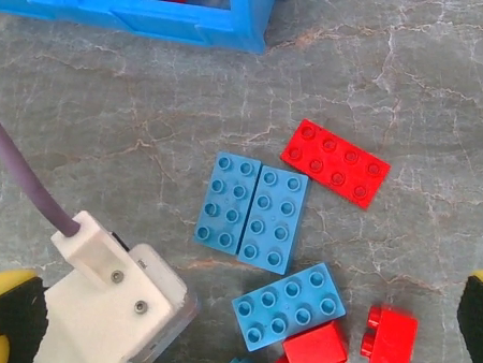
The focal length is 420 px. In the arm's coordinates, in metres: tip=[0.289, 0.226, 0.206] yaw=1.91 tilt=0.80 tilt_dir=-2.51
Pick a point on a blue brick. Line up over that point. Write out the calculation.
Blue brick: at (304, 301)
Spot straight below the gripper: (337, 271)
Offset right in the image ≈ -0.019 m
Offset up in the image ≈ -0.017 m
Image right, in the arm's axes = (cos(yaw), sin(yaw)) = (cos(1.91), sin(1.91)) = (-0.333, 0.943)
Image up, in the arm's axes = (-sin(yaw), cos(yaw)) = (-0.943, -0.333)
Move = offset right × image right + offset up × image up = -0.019 × (-0.333, 0.943) + (-0.017) × (-0.943, -0.333) = (0.022, -0.012) m
New position = tip + move = (0.289, 0.226) + (0.022, -0.012) = (0.311, 0.214) m
Distance to move = √(0.022² + (-0.012)²) = 0.025 m
Lined up to begin with (within 0.02 m)? 0.025 ≥ 0.02, so no
